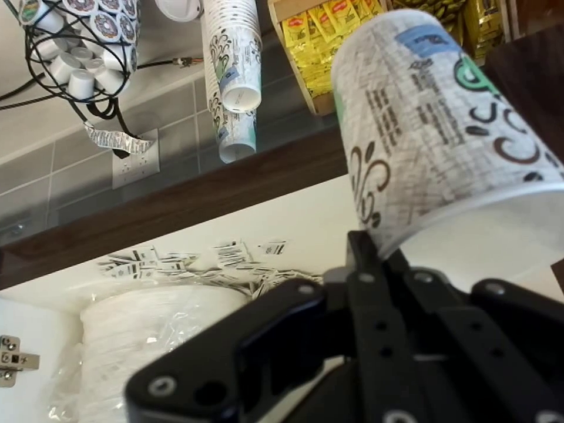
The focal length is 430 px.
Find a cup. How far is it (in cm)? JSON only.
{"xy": [473, 201], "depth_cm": 12.8}
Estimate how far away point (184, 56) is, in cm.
97.6
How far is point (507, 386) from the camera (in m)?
0.08
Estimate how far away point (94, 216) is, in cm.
47.3
